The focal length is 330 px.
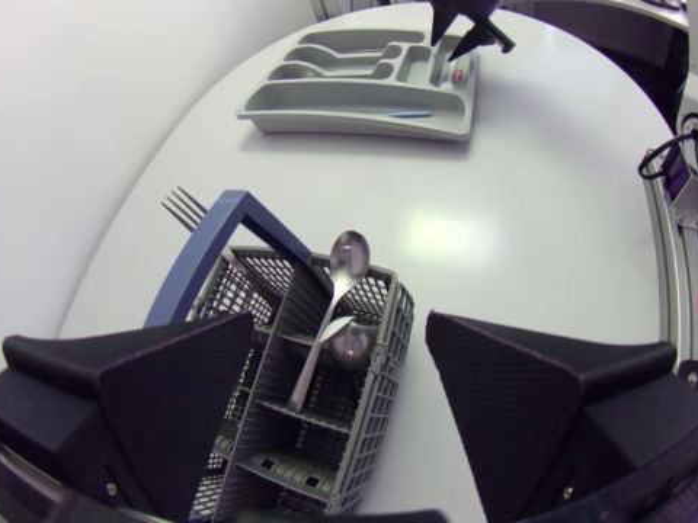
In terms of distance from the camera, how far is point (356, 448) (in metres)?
0.18

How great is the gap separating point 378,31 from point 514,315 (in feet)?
1.80

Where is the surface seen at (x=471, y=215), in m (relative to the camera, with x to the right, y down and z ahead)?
(0.140, -0.050, 0.354)

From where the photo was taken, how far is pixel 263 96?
50.3 centimetres

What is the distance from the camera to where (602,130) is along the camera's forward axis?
0.35 m

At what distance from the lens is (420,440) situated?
0.27 meters

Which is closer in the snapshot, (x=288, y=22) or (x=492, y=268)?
(x=492, y=268)

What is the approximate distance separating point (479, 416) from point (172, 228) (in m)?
0.51

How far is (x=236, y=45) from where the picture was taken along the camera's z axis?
734mm

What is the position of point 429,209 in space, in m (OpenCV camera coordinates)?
(0.094, -0.059, 0.371)

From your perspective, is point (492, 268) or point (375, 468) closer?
point (375, 468)

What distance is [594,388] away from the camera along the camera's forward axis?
44 mm

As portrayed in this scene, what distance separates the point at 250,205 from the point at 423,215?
246 millimetres

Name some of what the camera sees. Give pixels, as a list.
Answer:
- fork (186, 204)

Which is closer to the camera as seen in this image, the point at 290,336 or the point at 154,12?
the point at 290,336

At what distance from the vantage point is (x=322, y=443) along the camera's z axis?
27.8 centimetres

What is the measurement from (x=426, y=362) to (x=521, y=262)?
144mm

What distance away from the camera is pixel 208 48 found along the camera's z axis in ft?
2.15
